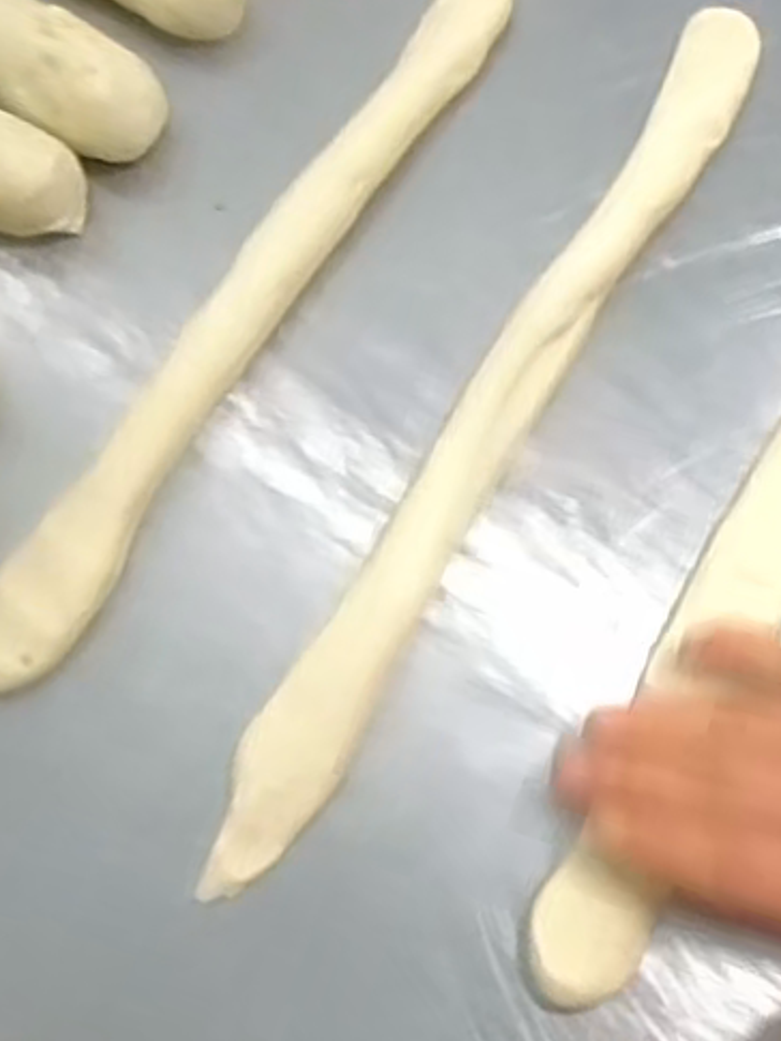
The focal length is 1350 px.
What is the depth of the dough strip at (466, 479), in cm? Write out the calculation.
Opposite edges: (752, 19), (202, 900)
Real span ≈ 38.2 cm
Span in pixels = √((752 - 202)² + (900 - 19)²) = 1039 px
Depth = focal length · real span / span in pixels = 1350 · 38.2 / 1039 = 49.6 cm
